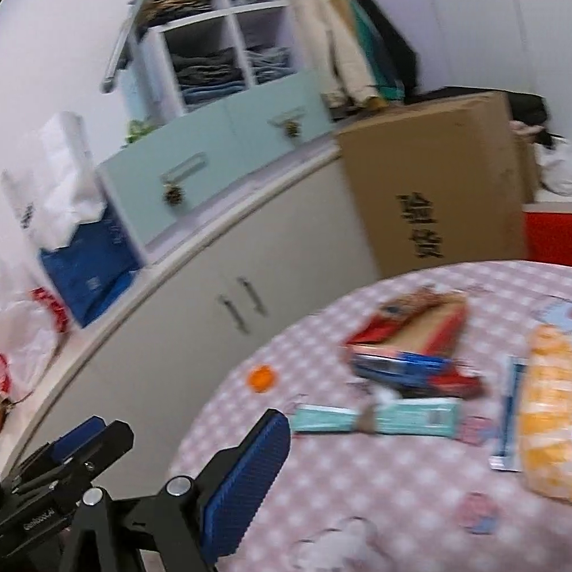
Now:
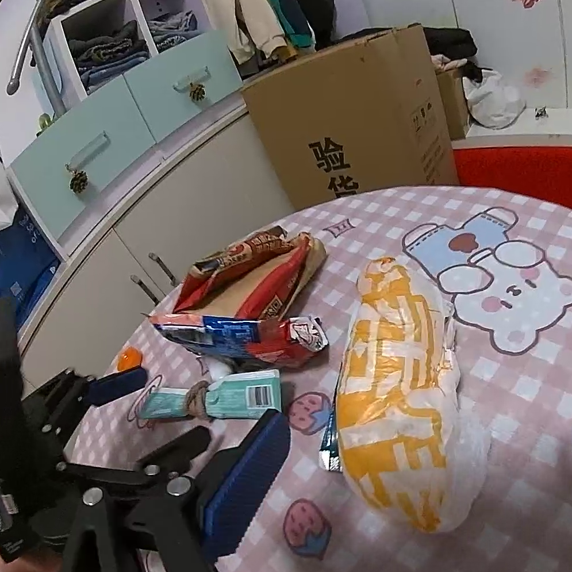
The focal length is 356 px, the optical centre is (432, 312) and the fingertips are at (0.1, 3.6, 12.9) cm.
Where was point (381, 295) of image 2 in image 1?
[550, 349]
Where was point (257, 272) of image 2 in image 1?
[423, 320]
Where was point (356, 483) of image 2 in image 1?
[537, 472]
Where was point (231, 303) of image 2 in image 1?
[411, 343]
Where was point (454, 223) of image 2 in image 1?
[570, 297]
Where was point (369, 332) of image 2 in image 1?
[543, 374]
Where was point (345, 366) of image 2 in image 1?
[523, 396]
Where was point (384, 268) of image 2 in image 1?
[552, 332]
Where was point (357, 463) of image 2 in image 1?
[541, 457]
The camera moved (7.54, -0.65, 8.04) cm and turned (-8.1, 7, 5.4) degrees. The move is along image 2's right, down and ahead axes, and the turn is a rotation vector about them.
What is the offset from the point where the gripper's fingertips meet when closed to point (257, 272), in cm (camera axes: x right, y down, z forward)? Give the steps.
Same point in image 1: (423, 320)
Lens distortion: too large to triangulate
Depth ≈ 21.9 cm
Right of the camera ≈ -11.9 cm
Down from the camera ≈ -2.7 cm
From the fingertips = (right, down, depth) - fingertips = (-11.9, -2.7, 21.9) - (0.1, 3.6, 12.9) = (-12.0, -6.3, 9.0) cm
If I closed now, would that point be between the fingertips? no
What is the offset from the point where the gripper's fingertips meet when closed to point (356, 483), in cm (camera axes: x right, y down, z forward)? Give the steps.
Same point in image 1: (537, 472)
Lens distortion: too large to triangulate
Depth ≈ 12.8 cm
Right of the camera ≈ -3.0 cm
Down from the camera ≈ 6.8 cm
From the fingertips = (right, down, depth) - fingertips = (-3.0, 6.8, 12.8) - (0.1, 3.6, 12.9) = (-3.1, 3.2, -0.1) cm
If I closed now, would that point be between the fingertips? no
